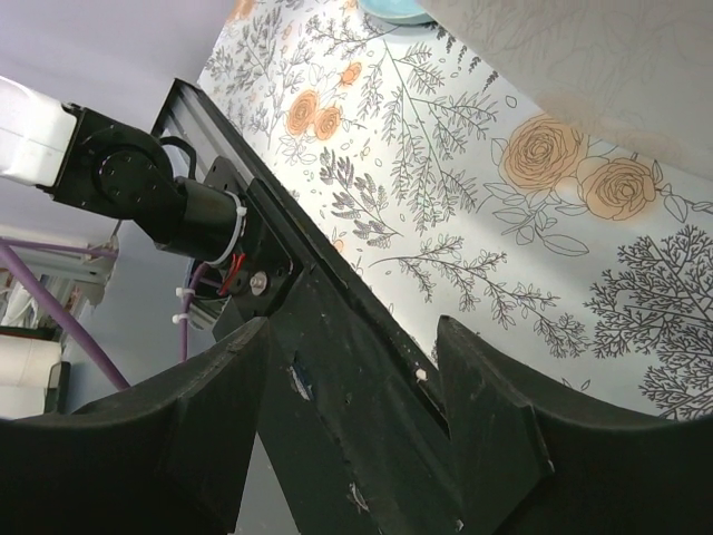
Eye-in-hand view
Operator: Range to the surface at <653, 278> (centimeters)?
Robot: 16.5 cm from the camera.
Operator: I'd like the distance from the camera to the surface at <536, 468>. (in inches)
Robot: That's 2.6 in.
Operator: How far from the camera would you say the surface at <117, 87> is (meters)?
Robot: 0.546 m or so.
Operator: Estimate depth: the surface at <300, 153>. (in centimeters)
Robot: I'd estimate 34.8 cm.
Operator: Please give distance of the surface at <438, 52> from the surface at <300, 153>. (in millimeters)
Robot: They're about 131 mm apart.
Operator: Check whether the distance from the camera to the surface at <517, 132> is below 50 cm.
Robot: yes
